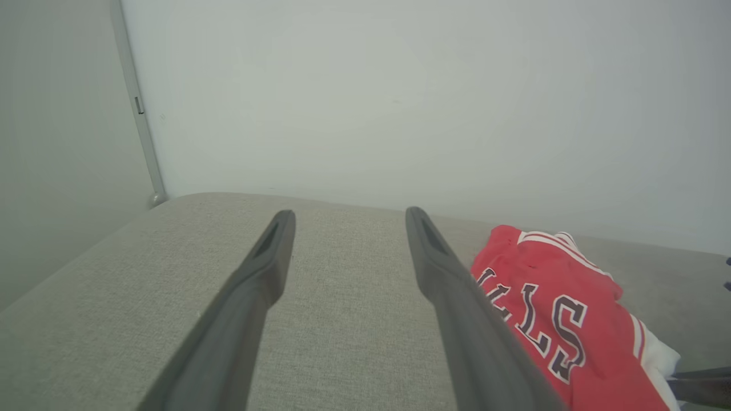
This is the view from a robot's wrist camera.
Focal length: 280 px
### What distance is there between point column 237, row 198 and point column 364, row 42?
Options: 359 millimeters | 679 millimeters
359 millimeters

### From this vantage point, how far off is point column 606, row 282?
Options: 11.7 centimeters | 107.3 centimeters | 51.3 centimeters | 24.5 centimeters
24.5 centimeters

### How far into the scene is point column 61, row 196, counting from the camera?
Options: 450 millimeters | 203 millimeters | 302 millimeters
450 millimeters

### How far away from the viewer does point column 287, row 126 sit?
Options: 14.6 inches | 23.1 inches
23.1 inches

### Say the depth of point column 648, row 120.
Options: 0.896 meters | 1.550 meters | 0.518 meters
0.518 meters

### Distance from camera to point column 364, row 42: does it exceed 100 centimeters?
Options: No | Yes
No

